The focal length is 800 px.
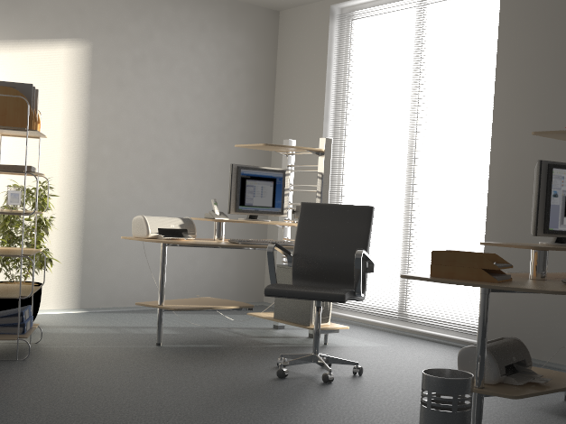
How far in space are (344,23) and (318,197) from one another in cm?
218

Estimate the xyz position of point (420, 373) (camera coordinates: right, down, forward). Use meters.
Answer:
(0.87, 1.03, 4.99)

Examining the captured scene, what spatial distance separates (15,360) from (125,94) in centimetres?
306

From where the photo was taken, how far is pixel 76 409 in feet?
12.5

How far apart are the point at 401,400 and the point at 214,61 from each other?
4489mm

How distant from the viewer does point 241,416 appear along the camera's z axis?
379cm

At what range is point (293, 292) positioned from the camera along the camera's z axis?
4.59 meters

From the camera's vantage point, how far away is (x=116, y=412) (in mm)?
3772

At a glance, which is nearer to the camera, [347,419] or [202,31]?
[347,419]

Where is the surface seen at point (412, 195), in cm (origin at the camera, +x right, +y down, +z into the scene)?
(111, -14, 685)

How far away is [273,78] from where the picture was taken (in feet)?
26.9

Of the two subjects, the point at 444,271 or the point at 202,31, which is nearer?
the point at 444,271

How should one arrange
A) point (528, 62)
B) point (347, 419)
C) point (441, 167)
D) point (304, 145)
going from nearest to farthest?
point (347, 419) → point (528, 62) → point (441, 167) → point (304, 145)

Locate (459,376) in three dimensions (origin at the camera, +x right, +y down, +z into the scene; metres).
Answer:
(0.73, 0.68, 3.26)

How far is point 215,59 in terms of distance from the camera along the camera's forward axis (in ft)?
25.5

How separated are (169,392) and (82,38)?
3846 mm

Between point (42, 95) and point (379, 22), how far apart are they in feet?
9.67

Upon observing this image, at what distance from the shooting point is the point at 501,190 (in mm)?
5878

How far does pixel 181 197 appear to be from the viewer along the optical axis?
25.0 ft

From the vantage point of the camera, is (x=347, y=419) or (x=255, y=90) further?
(x=255, y=90)

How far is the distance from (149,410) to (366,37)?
446cm

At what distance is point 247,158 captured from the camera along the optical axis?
8.04 m

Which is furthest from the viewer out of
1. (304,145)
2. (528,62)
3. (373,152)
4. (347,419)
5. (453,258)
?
(304,145)
